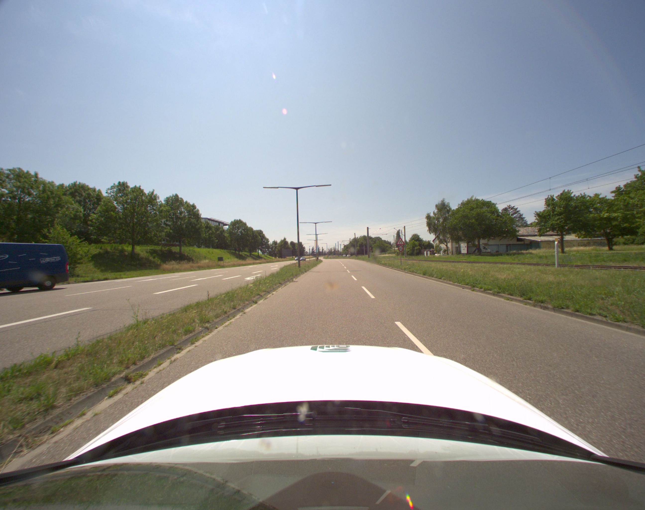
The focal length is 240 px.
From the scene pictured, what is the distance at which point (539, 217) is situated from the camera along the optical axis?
40.0 m

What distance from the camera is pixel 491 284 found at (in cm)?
874

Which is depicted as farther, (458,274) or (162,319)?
(458,274)

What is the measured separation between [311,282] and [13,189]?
33.0 m

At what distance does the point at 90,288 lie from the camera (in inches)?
495

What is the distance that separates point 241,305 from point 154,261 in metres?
36.4

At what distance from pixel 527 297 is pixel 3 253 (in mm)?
21983

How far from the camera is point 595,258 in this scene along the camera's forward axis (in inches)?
782

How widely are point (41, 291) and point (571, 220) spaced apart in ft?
189

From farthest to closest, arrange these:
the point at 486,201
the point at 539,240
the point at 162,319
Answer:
the point at 539,240 → the point at 486,201 → the point at 162,319

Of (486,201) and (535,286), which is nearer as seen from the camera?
(535,286)

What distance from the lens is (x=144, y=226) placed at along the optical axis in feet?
112

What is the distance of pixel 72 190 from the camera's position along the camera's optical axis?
34443 mm

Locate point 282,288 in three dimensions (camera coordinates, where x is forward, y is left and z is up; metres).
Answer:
(11.21, 2.09, -1.60)

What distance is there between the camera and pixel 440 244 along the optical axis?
62948 mm

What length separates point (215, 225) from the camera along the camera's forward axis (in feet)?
244

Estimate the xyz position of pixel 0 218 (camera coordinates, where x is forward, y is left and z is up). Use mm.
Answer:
(23433, 31737, 3391)

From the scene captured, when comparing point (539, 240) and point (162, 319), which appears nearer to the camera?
point (162, 319)

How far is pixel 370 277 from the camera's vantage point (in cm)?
1525

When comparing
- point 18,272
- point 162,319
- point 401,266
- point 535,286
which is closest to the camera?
point 162,319

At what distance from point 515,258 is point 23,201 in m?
55.1

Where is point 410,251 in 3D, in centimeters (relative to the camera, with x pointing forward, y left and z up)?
(6629, -2294, 56)

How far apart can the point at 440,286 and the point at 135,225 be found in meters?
41.6
